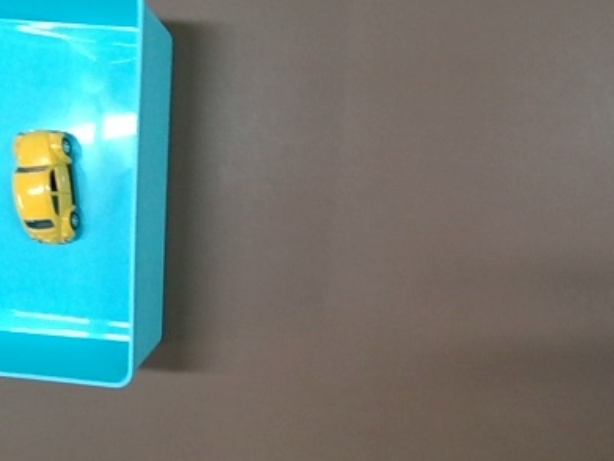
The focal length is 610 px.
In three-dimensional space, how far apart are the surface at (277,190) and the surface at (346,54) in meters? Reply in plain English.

The distance separating the surface at (277,190) and the surface at (346,54) is roughly 0.14 m.

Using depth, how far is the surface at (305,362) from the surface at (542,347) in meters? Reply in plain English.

The surface at (305,362) and the surface at (542,347) sit about 0.23 m from each other.

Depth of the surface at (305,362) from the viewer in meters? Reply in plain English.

The distance between the camera and the surface at (305,362) comes out to 0.60 m.

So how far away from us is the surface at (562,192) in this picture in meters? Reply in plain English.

The surface at (562,192) has a depth from the camera of 0.56 m.

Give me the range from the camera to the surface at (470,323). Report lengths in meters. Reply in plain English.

The range from the camera to the surface at (470,323) is 0.58 m.

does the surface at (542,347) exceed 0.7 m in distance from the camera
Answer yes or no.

No

